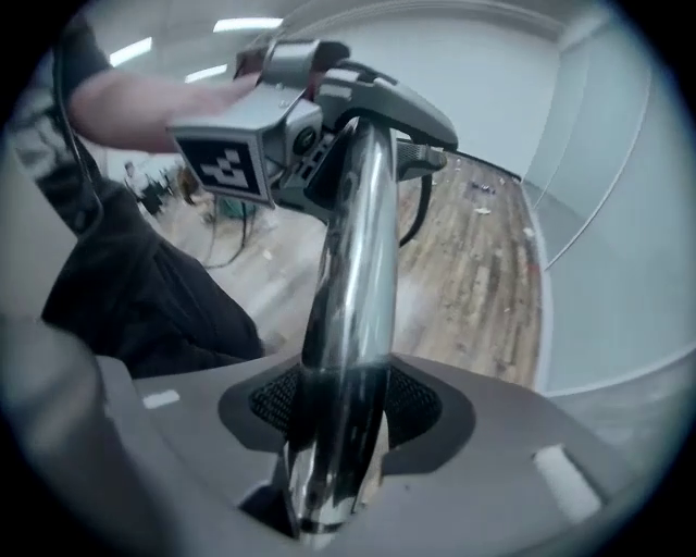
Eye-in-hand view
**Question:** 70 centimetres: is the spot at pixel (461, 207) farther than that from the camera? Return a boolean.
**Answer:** True

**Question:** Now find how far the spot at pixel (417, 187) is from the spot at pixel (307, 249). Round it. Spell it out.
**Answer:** One hundred forty-three centimetres.

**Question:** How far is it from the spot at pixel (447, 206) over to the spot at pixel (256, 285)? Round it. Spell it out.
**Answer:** One hundred eighty-eight centimetres.

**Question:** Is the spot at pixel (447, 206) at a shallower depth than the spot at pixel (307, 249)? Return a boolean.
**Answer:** False

